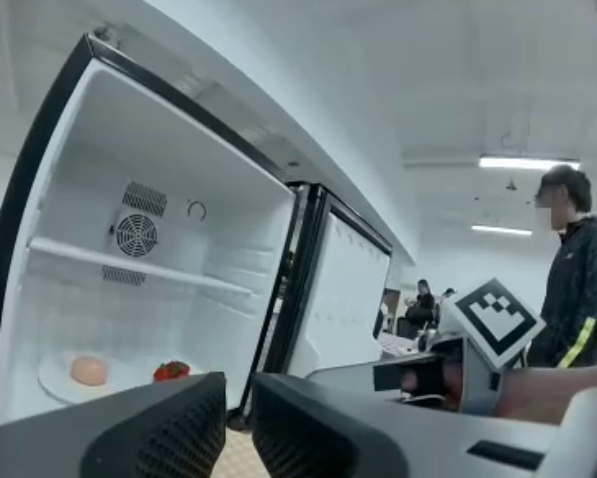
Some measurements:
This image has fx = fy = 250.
The depth of the point at column 43, row 149 is 5.6 inches.
When the point at column 219, row 71 and the point at column 331, row 342 are compared by distance to the camera, the closer is the point at column 331, row 342.
The vector from the point at column 166, row 292 to the point at column 43, row 149 has a length of 15.6 inches.
The distance between the lens and the point at column 166, row 292 is 18.7 inches.
The distance separating the point at column 349, row 97 and the point at column 219, row 71 is roughly 62.5 inches.
